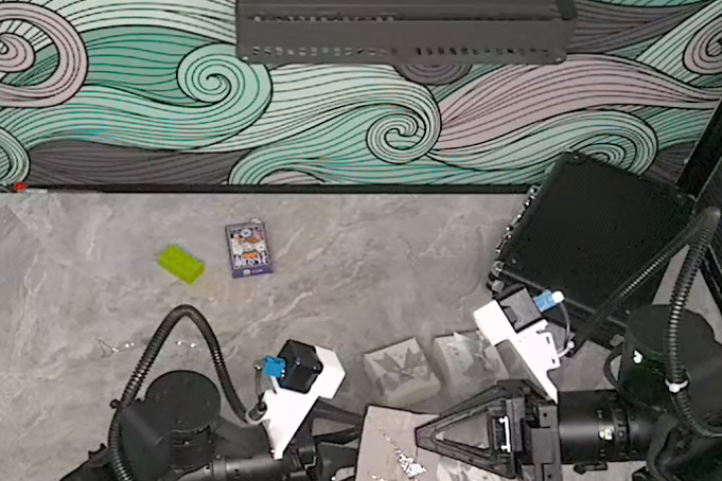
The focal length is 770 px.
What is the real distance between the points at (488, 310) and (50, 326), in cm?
67.7
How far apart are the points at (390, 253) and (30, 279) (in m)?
0.53
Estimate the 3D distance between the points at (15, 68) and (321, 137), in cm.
46.4
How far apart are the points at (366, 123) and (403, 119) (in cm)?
5.7
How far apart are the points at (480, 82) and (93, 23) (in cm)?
56.1
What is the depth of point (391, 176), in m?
1.27
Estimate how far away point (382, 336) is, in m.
1.06
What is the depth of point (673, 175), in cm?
126.7
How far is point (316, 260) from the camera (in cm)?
114.8
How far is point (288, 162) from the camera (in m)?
1.22
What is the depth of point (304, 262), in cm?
114.1
